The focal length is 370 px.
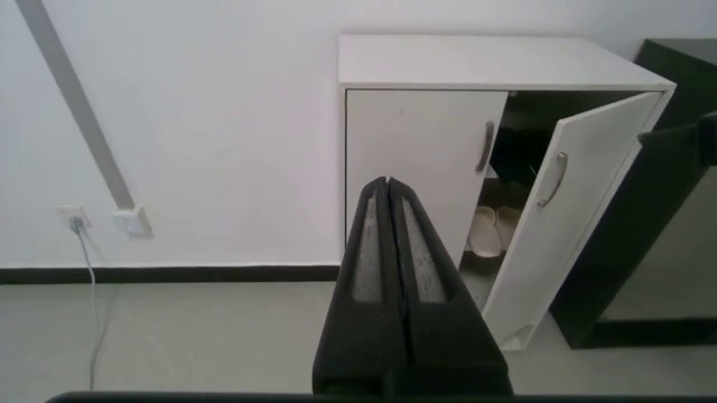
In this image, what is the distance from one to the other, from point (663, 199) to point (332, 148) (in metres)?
0.635

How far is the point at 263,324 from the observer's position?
0.985m

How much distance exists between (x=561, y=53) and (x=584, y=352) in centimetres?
77.5

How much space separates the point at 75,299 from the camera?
1.022m

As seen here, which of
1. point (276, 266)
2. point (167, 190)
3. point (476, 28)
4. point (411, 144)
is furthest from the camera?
point (276, 266)

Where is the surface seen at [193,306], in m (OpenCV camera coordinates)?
(-0.451, 0.275, 1.017)

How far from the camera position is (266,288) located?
1063 millimetres

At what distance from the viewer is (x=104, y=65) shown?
0.685m

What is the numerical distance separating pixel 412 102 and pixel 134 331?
93.7 centimetres

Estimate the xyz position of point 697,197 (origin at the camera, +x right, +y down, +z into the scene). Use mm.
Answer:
(590, -17, 627)

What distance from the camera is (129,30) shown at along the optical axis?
65.0 centimetres

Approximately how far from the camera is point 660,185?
2.164 ft

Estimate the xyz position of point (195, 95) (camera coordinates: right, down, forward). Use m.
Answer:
(-0.319, -0.222, 0.728)

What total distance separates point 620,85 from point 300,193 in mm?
648

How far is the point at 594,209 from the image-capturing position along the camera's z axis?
0.633 metres

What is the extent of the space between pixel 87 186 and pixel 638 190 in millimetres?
1186

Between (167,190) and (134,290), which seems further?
(134,290)

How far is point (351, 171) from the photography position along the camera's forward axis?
1.794ft

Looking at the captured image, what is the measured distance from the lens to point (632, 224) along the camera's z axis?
0.720 m

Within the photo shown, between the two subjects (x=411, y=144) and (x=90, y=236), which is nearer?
(x=411, y=144)

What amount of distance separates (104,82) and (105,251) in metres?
0.498

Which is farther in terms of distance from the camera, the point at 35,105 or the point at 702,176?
the point at 35,105

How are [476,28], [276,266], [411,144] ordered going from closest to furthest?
1. [411,144]
2. [476,28]
3. [276,266]
